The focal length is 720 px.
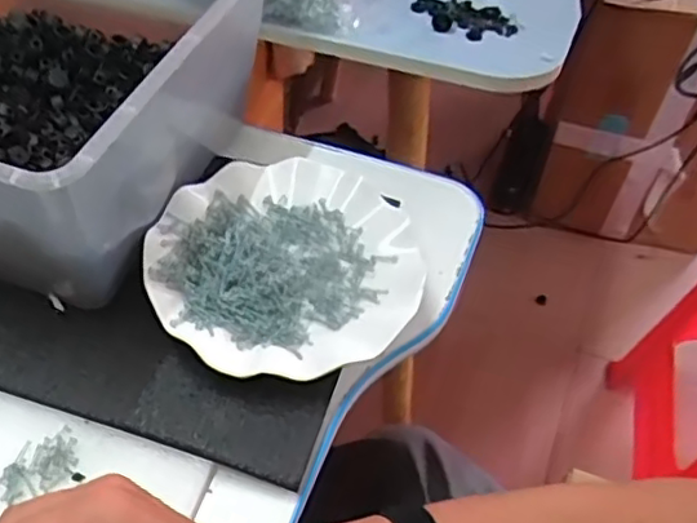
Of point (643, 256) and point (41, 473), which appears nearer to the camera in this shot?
point (41, 473)

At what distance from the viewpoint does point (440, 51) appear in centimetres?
61.2

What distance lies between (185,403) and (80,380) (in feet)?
0.227

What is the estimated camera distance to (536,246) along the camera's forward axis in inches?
53.50

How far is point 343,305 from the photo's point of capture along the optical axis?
19.18 inches

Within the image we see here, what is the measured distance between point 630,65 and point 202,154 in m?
0.877

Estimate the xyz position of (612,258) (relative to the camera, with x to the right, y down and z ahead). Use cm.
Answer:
(48.3, 0.4, 142.8)

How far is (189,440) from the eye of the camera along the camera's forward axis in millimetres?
418

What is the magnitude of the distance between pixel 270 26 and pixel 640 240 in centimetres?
101.4

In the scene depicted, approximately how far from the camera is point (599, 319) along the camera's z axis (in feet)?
4.488

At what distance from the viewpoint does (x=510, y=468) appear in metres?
1.452

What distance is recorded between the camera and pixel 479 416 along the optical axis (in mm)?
1438

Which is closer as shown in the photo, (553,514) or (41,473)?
(553,514)

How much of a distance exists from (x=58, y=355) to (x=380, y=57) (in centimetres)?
34.4

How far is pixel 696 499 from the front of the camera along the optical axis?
362mm

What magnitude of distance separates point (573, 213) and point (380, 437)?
2.785 ft

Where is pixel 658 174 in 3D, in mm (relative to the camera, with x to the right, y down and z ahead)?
(516, -137, 1323)

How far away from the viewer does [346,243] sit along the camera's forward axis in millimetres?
525

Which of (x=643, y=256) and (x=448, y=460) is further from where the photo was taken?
(x=643, y=256)

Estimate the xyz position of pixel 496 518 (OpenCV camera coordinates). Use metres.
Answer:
(0.074, 0.131, 0.366)

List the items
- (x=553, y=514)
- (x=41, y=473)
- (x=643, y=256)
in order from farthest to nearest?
(x=643, y=256)
(x=41, y=473)
(x=553, y=514)

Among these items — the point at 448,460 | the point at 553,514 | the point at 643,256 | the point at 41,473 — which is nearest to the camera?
the point at 553,514

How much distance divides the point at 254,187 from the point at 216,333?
0.136m
